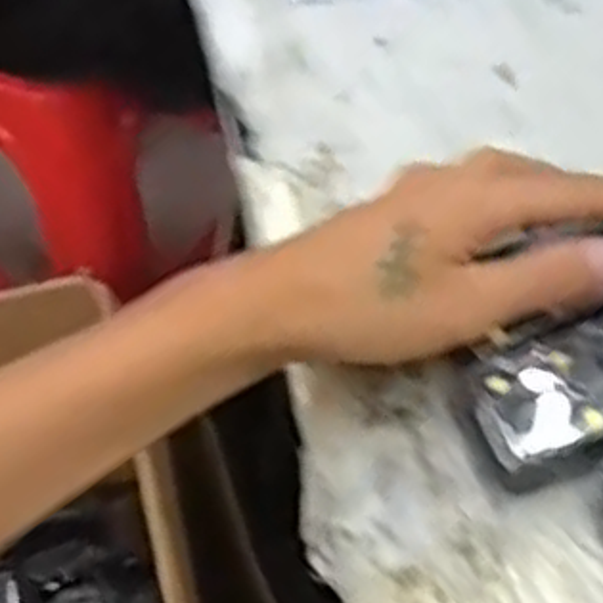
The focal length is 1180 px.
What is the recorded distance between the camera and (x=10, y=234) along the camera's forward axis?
5.456 feet

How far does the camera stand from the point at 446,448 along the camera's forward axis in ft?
1.404

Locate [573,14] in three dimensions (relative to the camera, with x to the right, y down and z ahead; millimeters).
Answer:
(135, -143, 574)

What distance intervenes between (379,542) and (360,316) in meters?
0.079

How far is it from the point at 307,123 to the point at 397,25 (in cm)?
7.1

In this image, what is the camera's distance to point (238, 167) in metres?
0.515

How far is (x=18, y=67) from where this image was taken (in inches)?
40.54

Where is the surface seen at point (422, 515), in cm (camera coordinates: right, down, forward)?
(4.3, 7.5, 41.7)

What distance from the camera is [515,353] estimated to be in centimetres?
42.0

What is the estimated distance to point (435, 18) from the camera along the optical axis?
1.856ft

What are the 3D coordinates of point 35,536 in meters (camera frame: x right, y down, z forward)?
(-0.230, 0.203, 1.045)

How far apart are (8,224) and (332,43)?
118.2cm

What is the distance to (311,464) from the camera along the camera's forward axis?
0.441m

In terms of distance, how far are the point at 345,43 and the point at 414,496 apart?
233 mm

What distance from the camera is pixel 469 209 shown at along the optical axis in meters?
0.416

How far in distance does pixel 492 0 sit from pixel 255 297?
0.873ft

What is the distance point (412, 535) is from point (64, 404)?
0.418 feet

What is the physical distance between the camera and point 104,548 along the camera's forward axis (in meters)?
1.032
